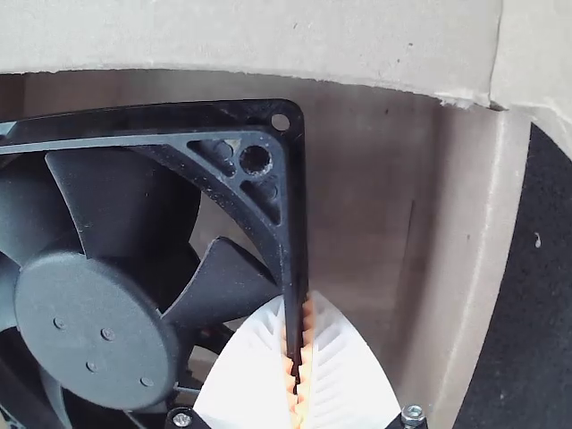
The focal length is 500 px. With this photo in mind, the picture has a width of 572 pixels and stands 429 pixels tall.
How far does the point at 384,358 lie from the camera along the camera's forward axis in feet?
0.609

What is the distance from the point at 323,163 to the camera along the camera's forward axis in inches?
6.59

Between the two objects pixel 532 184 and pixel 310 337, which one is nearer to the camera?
pixel 310 337

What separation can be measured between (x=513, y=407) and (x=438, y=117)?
131mm

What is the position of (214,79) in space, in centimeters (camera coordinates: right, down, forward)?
(-2.8, -5.1, 16.5)

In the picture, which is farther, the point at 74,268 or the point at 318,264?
the point at 318,264

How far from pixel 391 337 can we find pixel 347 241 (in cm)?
4.2

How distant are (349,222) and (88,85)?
0.377 ft

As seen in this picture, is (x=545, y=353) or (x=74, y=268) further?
(x=545, y=353)

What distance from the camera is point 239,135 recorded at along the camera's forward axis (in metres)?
0.104

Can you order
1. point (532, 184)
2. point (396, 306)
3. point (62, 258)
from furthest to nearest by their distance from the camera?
point (396, 306)
point (532, 184)
point (62, 258)

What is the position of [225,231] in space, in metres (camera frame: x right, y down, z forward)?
(-0.025, 0.002, 0.181)

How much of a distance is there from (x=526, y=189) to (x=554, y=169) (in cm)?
1.4

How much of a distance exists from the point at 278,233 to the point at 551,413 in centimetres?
16.6

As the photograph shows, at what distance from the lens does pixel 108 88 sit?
17.2 cm

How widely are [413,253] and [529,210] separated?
4.7 centimetres

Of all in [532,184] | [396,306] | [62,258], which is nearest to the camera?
[62,258]

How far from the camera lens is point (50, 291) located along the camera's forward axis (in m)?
0.125

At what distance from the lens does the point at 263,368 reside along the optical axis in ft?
0.384

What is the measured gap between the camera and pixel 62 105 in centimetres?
17.7

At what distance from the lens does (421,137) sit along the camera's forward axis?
158 mm

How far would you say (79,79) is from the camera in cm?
17.3

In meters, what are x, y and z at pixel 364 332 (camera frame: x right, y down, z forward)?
(0.027, 0.041, 0.184)
